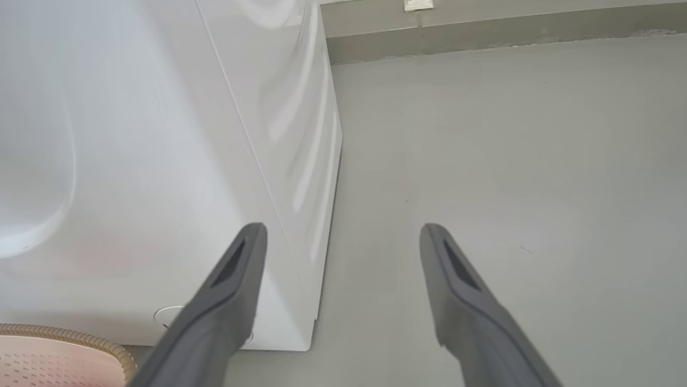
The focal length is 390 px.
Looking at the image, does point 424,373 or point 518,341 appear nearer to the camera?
point 518,341

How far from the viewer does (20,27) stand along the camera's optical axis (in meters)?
0.208

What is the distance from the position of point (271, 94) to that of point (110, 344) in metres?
0.280

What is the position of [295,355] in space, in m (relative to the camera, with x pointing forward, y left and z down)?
(0.474, 0.061, 0.204)

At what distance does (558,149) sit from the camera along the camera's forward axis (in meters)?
0.678

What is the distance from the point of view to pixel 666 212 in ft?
1.801

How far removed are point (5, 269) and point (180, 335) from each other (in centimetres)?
42.8

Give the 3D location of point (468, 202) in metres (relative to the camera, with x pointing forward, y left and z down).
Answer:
(0.621, -0.198, 0.015)

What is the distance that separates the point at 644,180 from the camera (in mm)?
598

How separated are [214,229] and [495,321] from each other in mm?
254

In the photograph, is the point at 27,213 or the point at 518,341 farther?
the point at 27,213

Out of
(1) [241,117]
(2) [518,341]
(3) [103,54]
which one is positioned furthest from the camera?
(1) [241,117]

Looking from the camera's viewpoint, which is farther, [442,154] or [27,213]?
[442,154]

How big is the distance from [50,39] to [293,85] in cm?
26.2

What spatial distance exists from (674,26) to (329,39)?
2.645ft

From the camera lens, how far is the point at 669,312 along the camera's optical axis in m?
0.447

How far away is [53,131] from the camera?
254 millimetres

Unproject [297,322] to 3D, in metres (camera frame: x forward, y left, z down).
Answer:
(0.404, 0.049, 0.138)

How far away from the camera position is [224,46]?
10.42 inches

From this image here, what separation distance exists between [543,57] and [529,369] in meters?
1.010

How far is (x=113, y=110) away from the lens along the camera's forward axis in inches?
8.76

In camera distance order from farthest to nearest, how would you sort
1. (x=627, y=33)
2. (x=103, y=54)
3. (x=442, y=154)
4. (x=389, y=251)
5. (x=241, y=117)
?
(x=627, y=33)
(x=442, y=154)
(x=389, y=251)
(x=241, y=117)
(x=103, y=54)

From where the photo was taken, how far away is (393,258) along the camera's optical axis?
56.3 centimetres
